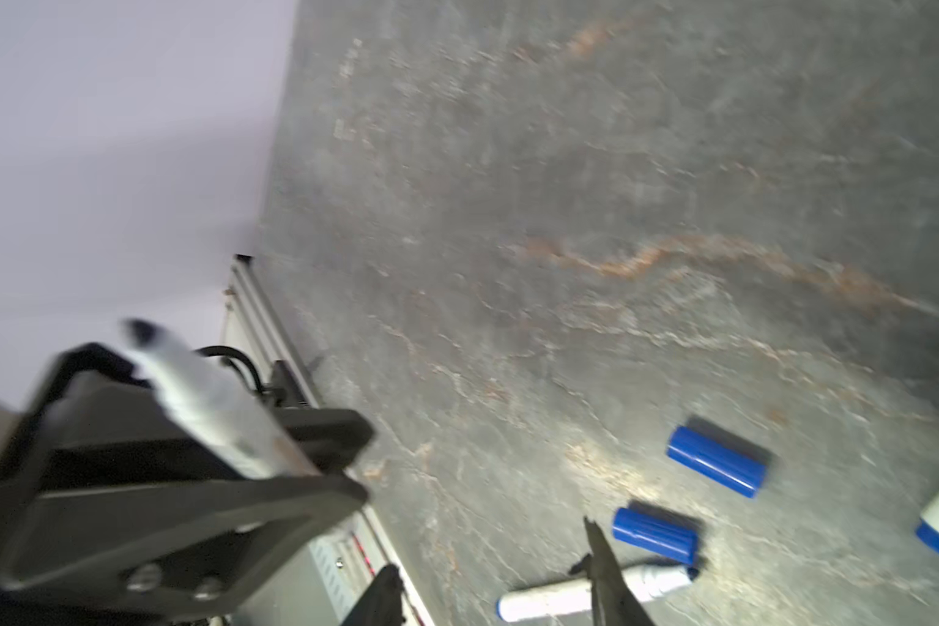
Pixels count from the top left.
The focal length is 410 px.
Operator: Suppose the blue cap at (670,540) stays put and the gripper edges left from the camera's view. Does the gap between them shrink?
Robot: no
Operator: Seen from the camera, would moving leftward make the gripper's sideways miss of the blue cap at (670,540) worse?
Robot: yes
